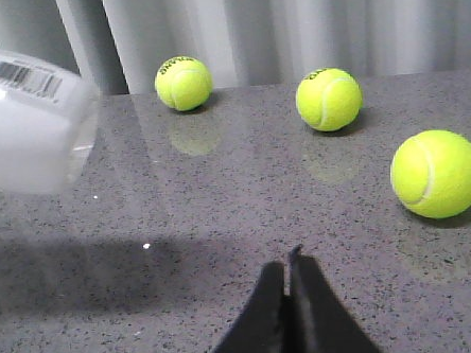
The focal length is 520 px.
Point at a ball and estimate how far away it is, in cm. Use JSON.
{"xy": [436, 168], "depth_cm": 36.7}
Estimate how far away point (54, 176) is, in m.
0.261
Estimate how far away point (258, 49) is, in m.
0.712
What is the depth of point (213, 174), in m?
0.506
